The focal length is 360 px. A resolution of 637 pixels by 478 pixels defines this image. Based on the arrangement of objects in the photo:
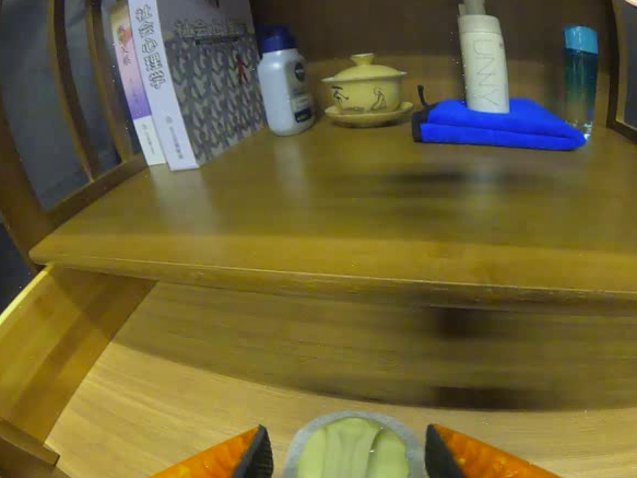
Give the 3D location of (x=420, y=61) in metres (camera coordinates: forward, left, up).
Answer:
(0.360, -0.112, 0.243)

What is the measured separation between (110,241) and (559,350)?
1.063 ft

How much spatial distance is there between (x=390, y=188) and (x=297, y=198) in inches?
2.08

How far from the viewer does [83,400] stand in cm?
22.4

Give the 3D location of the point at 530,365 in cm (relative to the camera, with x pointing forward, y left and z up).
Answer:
(20.0, -14.6, -9.6)

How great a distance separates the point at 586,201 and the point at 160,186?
0.308 metres

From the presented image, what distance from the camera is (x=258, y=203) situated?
20.8 centimetres

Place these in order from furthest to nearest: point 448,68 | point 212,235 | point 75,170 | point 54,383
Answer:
1. point 448,68
2. point 75,170
3. point 54,383
4. point 212,235

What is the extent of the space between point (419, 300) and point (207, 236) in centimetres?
11.5

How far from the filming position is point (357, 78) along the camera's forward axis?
0.929 ft

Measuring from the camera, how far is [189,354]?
26.2 cm

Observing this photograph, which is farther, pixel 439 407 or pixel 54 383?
pixel 54 383

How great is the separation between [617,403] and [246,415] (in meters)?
0.257

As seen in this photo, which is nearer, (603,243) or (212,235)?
(603,243)

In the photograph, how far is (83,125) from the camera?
0.885 ft

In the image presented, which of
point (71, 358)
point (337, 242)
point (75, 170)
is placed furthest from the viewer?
point (75, 170)

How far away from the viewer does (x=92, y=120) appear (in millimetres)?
280

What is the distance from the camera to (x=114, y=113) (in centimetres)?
30.0

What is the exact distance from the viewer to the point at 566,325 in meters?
0.225

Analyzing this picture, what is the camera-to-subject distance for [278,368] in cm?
24.1

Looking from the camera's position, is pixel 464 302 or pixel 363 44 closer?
pixel 464 302

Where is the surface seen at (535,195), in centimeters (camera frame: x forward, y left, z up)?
(17.2, -11.9, 3.2)

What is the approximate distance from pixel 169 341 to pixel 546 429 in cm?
29.7
